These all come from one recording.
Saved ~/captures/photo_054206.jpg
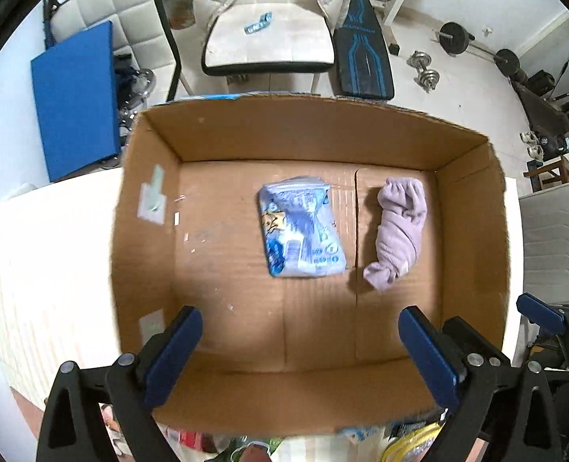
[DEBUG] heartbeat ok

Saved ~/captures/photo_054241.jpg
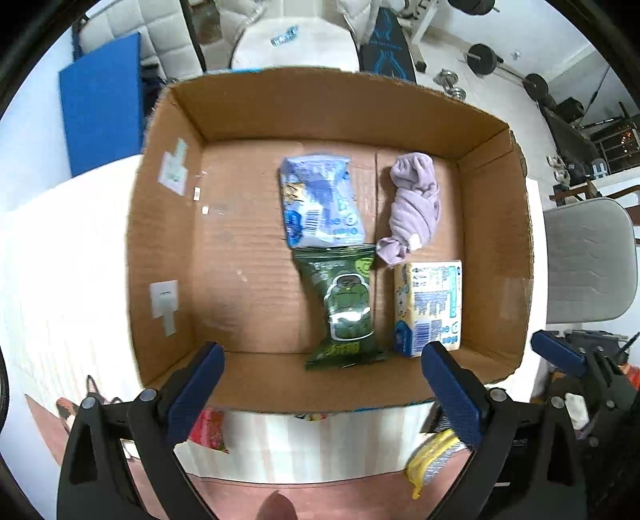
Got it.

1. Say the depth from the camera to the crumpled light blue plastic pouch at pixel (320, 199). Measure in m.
0.254m
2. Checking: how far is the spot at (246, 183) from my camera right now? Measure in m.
0.263m
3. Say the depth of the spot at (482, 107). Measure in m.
1.105m
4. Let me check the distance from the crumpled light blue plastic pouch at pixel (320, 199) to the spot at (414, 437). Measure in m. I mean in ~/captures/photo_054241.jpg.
0.388m
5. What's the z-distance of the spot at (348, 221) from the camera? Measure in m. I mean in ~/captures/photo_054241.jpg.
0.255m
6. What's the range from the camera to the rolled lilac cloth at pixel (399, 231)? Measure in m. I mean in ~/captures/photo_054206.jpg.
0.198m
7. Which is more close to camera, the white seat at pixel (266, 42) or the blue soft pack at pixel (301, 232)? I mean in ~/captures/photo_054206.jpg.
the blue soft pack
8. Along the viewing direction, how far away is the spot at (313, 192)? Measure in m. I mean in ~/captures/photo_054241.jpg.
0.254m
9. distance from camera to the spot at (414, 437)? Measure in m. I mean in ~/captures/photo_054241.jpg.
0.313m
